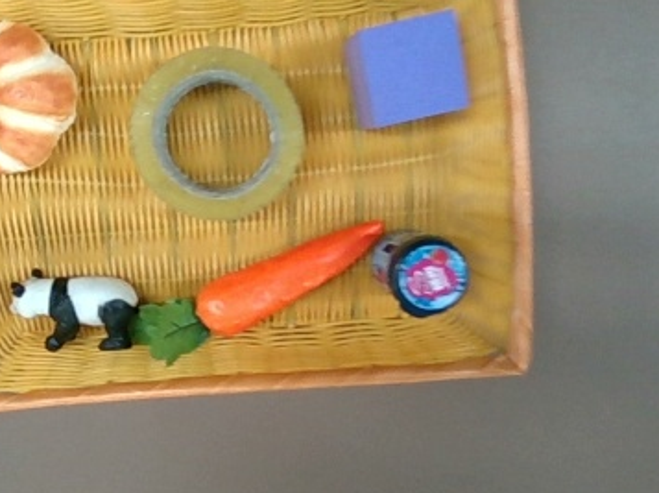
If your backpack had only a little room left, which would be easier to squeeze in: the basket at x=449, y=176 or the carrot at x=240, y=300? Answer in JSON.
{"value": "the carrot"}
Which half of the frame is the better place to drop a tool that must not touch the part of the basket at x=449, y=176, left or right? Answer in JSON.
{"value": "left"}
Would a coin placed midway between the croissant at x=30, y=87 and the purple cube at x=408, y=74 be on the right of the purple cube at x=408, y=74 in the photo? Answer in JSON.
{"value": "no"}
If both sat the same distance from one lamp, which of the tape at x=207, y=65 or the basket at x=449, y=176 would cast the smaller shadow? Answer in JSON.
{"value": "the tape"}
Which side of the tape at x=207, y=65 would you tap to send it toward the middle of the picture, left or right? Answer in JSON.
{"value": "left"}
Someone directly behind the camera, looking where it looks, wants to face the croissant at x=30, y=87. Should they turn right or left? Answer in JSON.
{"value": "left"}
